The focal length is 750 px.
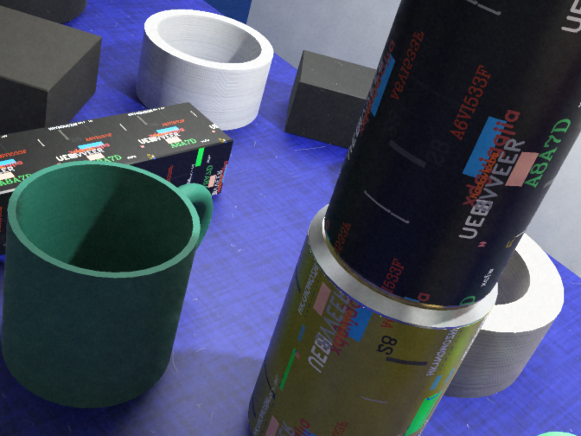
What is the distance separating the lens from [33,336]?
30.1cm

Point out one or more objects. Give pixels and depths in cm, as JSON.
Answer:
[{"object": "mug", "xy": [90, 312], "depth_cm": 28.7}, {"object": "box", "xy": [6, 73], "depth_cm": 43.6}]

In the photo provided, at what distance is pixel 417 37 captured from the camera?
21.4 centimetres

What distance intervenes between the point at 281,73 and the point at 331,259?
395mm

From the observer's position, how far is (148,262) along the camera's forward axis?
360mm

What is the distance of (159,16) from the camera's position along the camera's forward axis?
0.544 metres

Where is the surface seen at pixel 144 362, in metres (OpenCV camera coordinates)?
(-0.062, 0.061, 0.319)

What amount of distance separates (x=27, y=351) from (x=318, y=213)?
13.3cm

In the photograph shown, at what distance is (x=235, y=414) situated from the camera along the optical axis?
0.338m

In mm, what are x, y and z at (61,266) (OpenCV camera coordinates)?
(-84, 18, 276)

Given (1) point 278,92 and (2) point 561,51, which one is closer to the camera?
(2) point 561,51

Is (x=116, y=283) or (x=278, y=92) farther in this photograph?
(x=278, y=92)

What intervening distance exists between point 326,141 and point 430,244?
32.8cm

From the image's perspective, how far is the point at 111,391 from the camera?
0.318 m

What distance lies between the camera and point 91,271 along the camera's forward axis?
0.278 meters

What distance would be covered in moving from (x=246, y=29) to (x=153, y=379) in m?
0.315

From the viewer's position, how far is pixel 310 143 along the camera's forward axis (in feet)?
1.812

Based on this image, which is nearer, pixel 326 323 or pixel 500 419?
pixel 326 323
